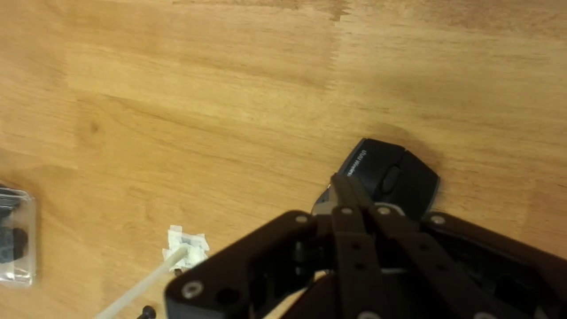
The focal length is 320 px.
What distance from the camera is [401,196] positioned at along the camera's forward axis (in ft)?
0.623

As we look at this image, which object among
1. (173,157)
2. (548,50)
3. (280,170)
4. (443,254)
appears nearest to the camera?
(443,254)

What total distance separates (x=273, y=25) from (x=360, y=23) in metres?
0.060

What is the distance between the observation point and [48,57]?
11.91 inches

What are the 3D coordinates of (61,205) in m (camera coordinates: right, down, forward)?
(-0.226, 0.045, 0.330)

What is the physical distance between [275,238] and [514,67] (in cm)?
17.4

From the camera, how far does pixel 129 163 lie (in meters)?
0.292

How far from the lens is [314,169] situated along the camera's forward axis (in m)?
0.235

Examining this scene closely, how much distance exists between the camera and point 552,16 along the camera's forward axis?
177 mm

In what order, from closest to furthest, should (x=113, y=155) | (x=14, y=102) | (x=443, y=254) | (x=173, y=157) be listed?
(x=443, y=254), (x=173, y=157), (x=113, y=155), (x=14, y=102)

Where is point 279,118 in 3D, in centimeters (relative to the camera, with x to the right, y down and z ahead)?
(-0.4, -3.1, 23.8)

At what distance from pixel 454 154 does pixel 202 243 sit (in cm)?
20.6

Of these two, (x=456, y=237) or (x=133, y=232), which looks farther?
(x=133, y=232)

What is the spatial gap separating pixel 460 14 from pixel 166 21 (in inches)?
8.19

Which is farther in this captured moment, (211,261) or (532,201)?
(532,201)

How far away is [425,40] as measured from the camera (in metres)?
0.199

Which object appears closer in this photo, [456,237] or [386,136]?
[456,237]

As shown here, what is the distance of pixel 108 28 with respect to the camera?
0.275m

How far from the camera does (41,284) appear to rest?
1.186ft

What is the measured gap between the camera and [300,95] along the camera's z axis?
0.754 feet

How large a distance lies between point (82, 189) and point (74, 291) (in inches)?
4.58

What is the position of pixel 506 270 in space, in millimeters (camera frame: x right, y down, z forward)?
(68, 34, 100)

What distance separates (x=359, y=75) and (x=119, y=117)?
20.8 centimetres
